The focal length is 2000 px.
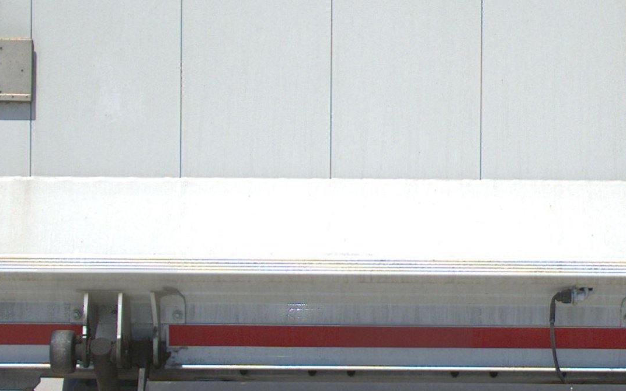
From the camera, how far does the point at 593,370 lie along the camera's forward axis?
4589 millimetres

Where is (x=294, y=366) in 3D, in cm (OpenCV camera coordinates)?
(-4, 40, 468)

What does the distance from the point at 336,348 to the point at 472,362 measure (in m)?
0.31

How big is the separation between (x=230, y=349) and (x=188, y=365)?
4.7 inches

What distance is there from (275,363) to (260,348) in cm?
5

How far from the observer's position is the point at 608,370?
459 cm

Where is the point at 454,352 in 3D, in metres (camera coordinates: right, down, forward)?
(0.31, 0.35, 4.42)

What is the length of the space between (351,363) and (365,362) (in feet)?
0.12

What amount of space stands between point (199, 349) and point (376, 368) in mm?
459

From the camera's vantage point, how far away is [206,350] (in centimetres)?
468

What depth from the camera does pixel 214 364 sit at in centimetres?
464

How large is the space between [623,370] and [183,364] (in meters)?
1.02

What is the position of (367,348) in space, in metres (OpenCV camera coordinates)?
(0.12, 0.35, 4.64)

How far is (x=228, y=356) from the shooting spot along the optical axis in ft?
15.2

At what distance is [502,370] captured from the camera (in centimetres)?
460

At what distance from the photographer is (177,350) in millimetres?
4713

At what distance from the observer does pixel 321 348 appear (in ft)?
15.2

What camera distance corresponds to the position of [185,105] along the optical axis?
4866mm
